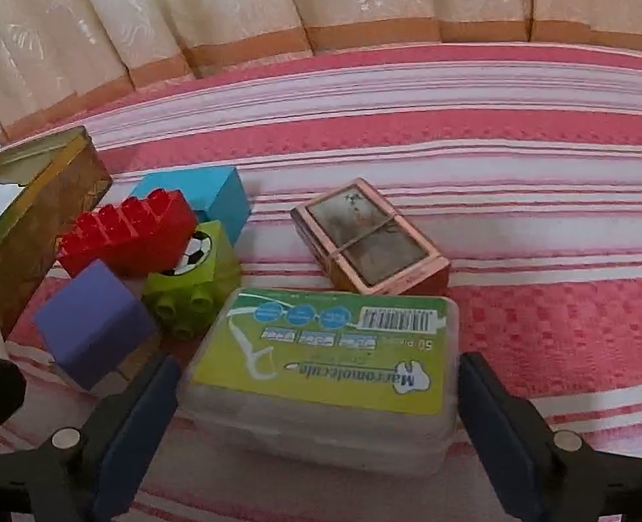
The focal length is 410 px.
distance the card pack at <370, 241> to the pink striped cloth at <607, 254> ... 11.5 cm
estimated depth of the pink striped cloth at <607, 254> ... 15.6 cm
camera proximity the green label at <330, 373> vs the card pack at <370, 241> ... The green label
measured depth of the spot at pixel <82, 6> ... 37.5 cm
distance camera to the spot at pixel <6, 410> ... 8.9 cm
distant one of the spot at pixel <378, 144>, the spot at pixel <176, 140> ... The spot at pixel <176, 140>
distance camera to the spot at pixel <586, 39> ... 35.6 cm
